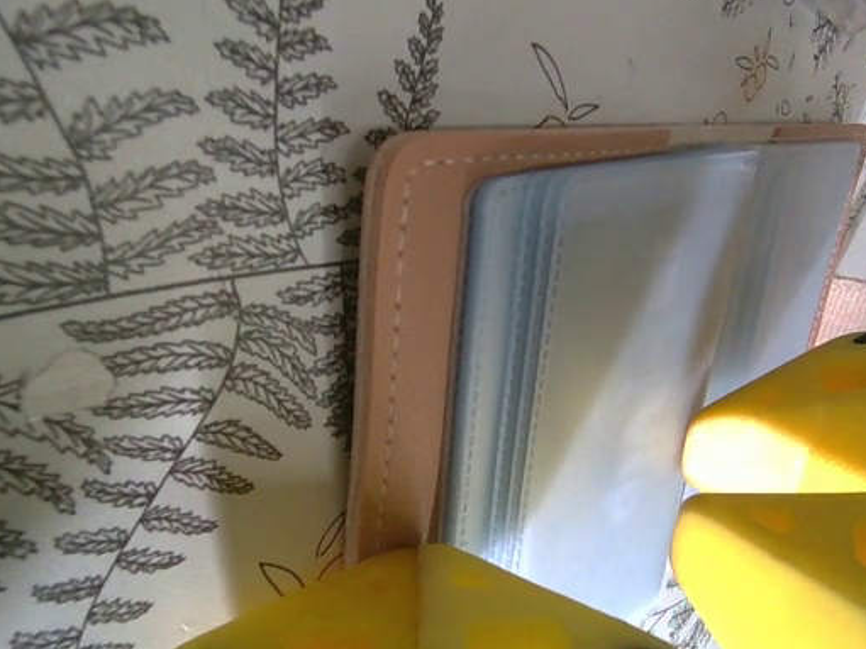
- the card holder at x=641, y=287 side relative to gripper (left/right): right
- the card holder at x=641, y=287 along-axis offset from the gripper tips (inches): 1.0
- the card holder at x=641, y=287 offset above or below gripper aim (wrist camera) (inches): 1.4 up
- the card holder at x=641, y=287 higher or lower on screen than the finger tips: higher
